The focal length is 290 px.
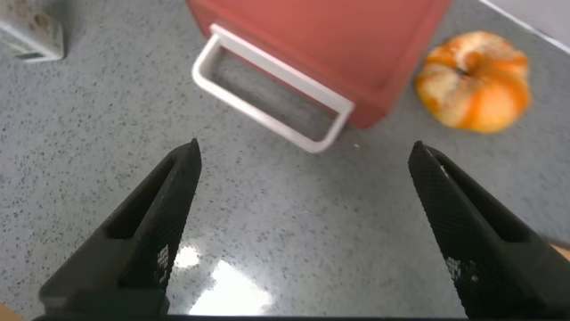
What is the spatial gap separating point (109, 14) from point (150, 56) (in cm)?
6.9

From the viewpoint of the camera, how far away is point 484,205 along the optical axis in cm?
8.7

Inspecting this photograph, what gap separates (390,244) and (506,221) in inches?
9.21

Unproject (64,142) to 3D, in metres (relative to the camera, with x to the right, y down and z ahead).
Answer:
(-0.233, -0.023, 0.306)

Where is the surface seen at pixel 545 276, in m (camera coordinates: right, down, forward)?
(0.060, 0.026, 0.065)

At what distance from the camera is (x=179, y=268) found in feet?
0.966

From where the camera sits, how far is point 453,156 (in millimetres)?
310

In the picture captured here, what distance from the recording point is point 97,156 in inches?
12.01

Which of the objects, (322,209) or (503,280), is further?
(322,209)

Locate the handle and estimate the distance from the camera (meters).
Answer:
[268, 102], 0.313 meters

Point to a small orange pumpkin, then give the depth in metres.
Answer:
(474, 78), 0.283 metres

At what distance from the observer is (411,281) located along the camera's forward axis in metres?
0.296

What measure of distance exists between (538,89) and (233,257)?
38.1 cm

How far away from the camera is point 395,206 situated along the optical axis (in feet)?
0.996

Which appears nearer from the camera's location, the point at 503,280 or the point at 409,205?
the point at 503,280

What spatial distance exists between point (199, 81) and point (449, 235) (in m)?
0.242

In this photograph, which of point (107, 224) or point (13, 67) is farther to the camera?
point (13, 67)

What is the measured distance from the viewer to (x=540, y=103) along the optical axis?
318 mm

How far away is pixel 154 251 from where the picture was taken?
0.264ft
